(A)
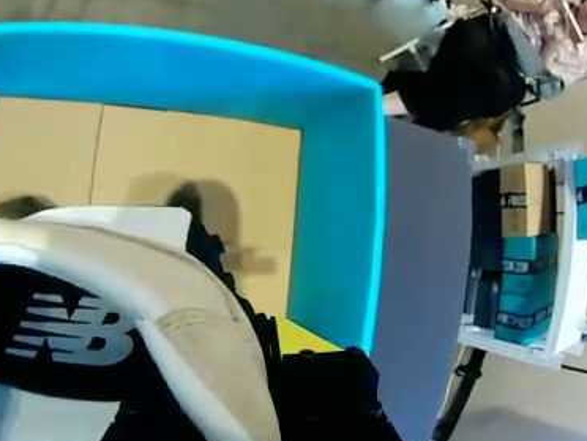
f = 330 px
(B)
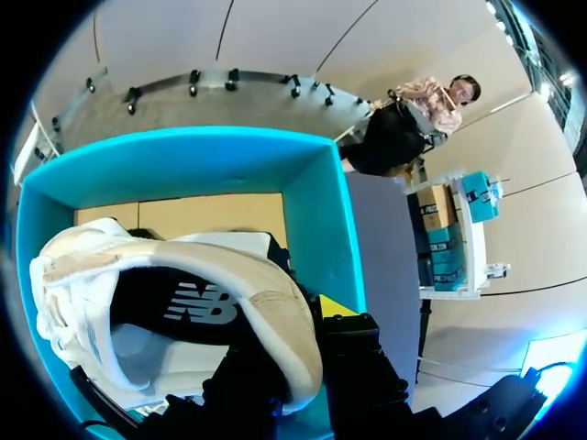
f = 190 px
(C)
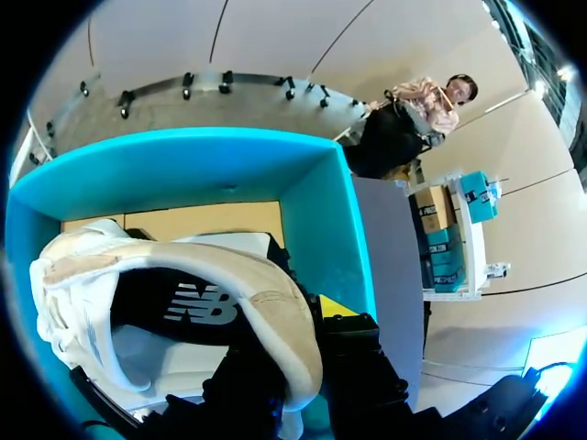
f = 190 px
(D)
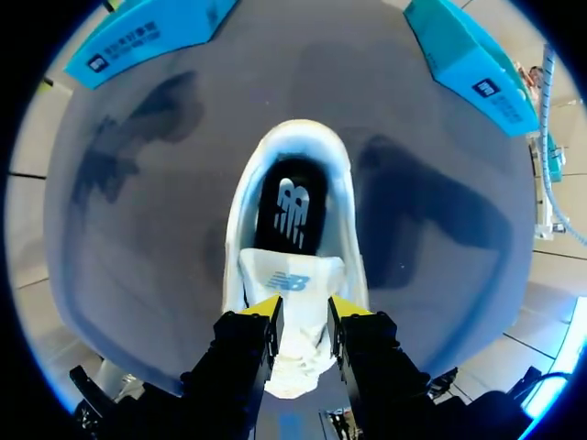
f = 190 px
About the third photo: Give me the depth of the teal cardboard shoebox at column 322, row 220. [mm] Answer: Close to 164 millimeters.
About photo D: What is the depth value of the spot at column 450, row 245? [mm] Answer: Around 247 millimeters.
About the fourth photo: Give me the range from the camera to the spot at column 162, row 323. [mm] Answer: Its depth is about 194 millimeters.
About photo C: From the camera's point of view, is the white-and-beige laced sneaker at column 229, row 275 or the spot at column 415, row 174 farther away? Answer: That's the spot at column 415, row 174.
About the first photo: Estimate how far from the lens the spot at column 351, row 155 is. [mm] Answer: About 264 millimeters.
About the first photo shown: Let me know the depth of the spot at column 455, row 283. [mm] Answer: 476 millimeters.
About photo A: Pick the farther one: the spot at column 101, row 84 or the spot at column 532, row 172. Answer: The spot at column 532, row 172 is further away.
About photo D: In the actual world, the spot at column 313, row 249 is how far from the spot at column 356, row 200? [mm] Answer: Around 88 millimeters.
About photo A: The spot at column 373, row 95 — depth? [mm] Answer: Depth: 235 millimeters.
